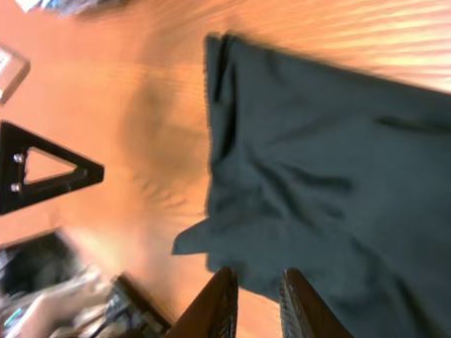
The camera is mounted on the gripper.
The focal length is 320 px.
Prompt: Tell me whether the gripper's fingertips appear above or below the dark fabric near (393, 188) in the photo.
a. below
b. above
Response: a

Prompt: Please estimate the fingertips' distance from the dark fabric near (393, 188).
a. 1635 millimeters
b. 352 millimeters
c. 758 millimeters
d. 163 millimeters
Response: d

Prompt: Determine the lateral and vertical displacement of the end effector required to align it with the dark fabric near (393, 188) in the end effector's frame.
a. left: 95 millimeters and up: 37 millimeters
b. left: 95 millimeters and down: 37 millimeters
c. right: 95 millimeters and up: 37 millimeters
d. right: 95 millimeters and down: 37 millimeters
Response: d

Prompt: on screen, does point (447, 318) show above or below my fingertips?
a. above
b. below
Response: b

